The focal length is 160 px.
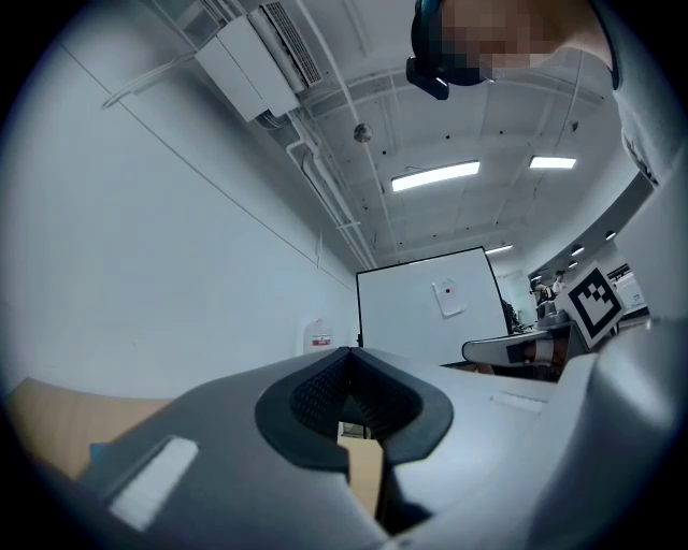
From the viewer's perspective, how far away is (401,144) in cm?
193.3

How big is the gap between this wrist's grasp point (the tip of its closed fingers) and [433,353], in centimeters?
121.9

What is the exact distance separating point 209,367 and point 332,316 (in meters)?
1.740

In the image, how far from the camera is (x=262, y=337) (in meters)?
1.131

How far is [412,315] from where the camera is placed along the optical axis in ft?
3.844

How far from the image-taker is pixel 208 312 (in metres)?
0.778

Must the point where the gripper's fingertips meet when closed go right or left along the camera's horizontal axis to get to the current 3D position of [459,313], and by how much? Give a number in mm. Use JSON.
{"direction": "right", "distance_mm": 827}

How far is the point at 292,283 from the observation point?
162.8 centimetres

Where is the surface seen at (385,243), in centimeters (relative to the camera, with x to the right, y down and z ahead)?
(109.2, -82.3, 437.6)

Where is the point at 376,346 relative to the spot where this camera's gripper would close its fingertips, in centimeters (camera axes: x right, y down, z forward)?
(23.4, 52.3, 108.4)

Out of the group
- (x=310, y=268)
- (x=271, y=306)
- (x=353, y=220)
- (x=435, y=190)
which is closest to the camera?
(x=271, y=306)

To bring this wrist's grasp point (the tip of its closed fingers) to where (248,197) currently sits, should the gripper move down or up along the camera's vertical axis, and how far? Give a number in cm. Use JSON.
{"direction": "up", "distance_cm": 70.7}

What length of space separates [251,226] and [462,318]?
1.799 metres

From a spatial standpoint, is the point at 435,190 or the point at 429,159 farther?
the point at 435,190

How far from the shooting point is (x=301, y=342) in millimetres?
1554

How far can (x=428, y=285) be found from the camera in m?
1.196

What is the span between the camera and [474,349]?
0.147 m

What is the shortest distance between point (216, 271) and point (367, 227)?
3.268 meters

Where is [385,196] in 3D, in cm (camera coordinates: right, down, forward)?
(76.8, -150.1, 293.9)

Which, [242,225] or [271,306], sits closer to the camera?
[242,225]

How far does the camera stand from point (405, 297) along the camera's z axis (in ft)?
4.062

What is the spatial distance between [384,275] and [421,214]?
9.403ft

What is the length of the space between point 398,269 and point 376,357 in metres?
1.322

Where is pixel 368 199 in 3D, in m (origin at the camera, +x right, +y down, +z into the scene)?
(0.440, -1.458, 3.024)

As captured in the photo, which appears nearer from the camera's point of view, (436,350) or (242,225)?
(436,350)

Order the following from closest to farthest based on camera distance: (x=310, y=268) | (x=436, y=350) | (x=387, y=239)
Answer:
(x=436, y=350), (x=310, y=268), (x=387, y=239)

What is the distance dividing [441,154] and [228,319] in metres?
3.363
